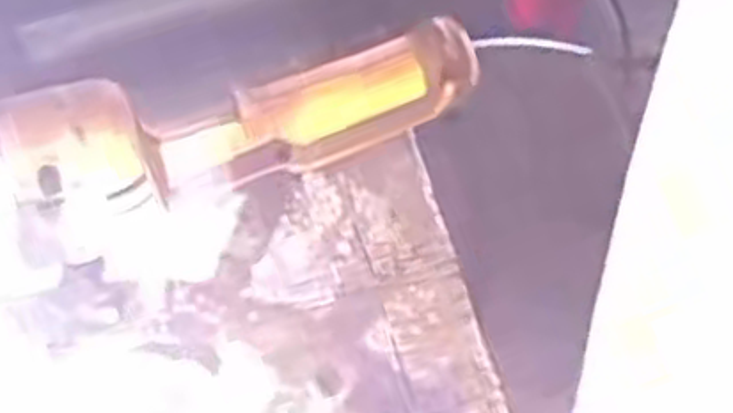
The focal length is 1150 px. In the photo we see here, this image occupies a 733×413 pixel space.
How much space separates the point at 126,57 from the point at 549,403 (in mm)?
981

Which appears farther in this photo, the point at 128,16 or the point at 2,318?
the point at 128,16

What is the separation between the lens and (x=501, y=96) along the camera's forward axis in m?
1.597

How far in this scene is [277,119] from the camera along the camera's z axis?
431 mm

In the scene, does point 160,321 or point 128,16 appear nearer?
point 160,321

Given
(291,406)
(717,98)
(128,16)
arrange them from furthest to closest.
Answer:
1. (128,16)
2. (291,406)
3. (717,98)

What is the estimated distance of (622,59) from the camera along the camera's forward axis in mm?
1630

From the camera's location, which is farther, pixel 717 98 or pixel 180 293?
pixel 180 293

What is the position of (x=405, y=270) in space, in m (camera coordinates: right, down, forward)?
(0.015, 0.024, 0.440)

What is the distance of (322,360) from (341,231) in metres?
0.056

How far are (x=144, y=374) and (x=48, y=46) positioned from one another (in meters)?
0.147

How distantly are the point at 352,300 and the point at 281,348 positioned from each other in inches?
1.29

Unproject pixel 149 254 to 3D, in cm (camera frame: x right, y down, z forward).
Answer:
(-8.4, 1.9, 44.7)

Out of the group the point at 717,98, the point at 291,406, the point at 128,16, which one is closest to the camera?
the point at 717,98

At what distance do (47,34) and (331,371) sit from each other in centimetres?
18.6

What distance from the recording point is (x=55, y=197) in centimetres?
39.7

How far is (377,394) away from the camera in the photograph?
1.350 feet

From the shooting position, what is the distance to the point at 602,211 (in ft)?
5.321

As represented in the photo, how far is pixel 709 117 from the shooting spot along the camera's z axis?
1.017 feet

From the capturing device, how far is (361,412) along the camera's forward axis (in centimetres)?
40.7

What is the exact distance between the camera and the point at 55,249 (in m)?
0.407

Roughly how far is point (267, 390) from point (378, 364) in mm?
42

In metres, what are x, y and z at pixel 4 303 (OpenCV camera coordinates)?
(-0.138, 0.037, 0.434)
